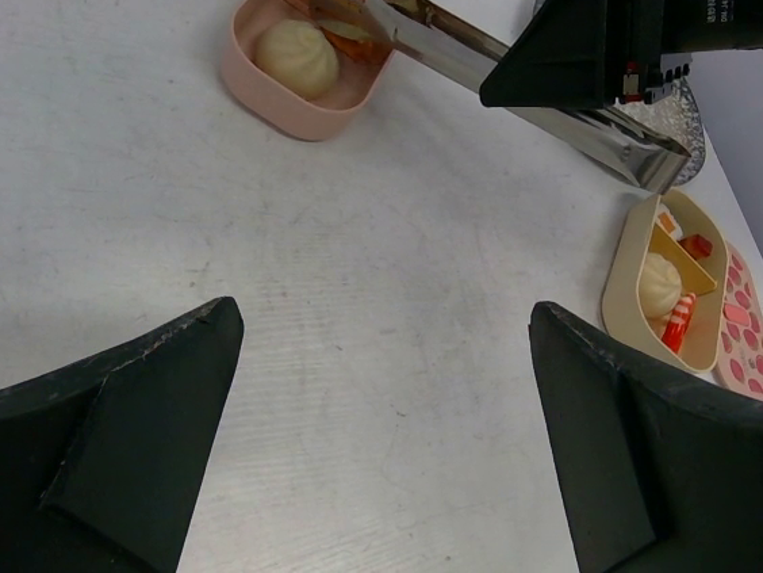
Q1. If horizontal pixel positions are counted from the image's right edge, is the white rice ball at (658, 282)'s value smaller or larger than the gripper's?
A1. smaller

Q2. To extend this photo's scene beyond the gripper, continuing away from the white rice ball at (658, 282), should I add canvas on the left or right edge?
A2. left

